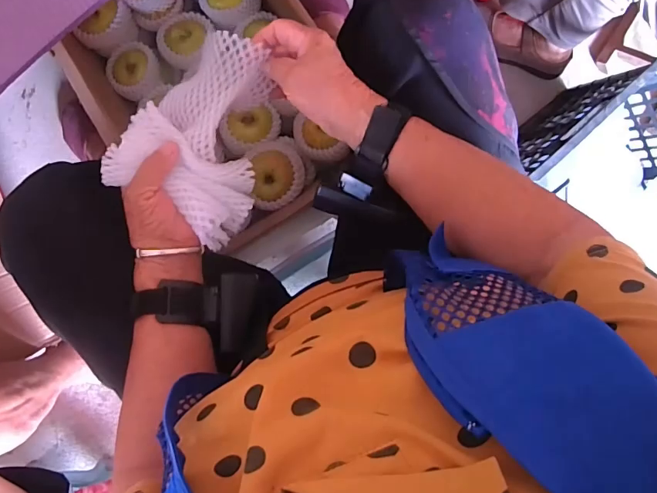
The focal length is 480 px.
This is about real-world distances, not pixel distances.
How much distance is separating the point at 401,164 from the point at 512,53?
0.563 m

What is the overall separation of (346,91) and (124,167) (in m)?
0.195

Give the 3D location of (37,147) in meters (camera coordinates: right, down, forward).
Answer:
(-0.539, -0.175, 0.748)

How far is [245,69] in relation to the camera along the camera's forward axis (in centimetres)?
38.3

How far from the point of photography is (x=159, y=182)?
36.7 centimetres

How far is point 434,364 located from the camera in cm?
22.5

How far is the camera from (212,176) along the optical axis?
38.8 cm

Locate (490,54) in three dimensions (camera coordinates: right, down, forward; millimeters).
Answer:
(143, -154, 362)

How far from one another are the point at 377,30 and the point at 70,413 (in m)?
0.909

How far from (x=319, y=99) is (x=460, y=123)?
4.66 inches

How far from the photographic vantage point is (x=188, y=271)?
0.386m

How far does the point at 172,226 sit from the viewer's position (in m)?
0.378

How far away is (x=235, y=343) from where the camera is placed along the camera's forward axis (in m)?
0.396

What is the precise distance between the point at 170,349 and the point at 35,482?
0.382m

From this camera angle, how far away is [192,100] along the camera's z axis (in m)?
0.385

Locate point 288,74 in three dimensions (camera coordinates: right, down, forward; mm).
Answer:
(-29, -135, 357)

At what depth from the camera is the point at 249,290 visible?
1.339 feet
